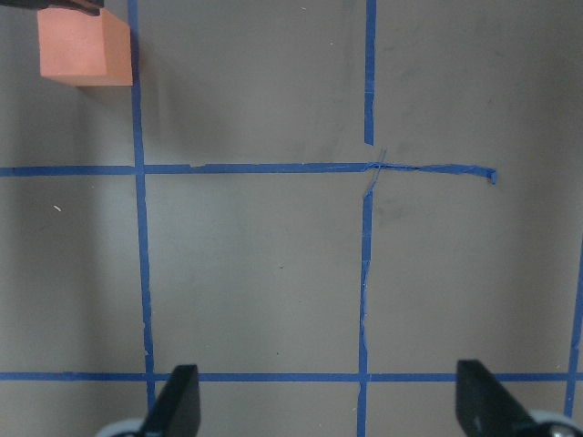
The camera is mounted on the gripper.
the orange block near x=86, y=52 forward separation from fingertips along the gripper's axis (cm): 24.3
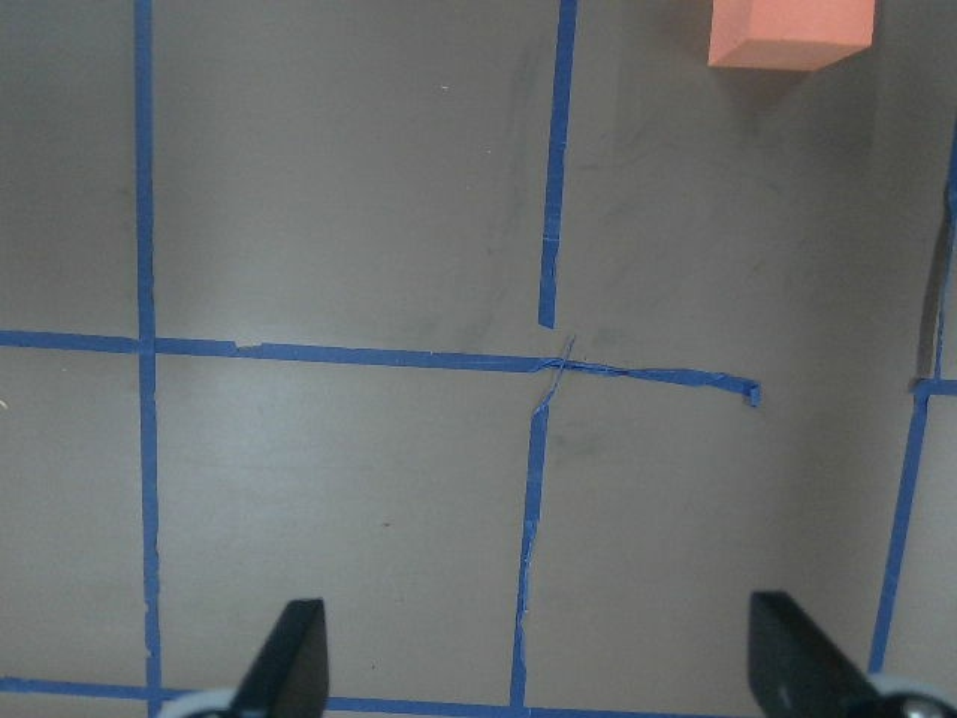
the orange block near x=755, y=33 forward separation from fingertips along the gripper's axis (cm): 20.0
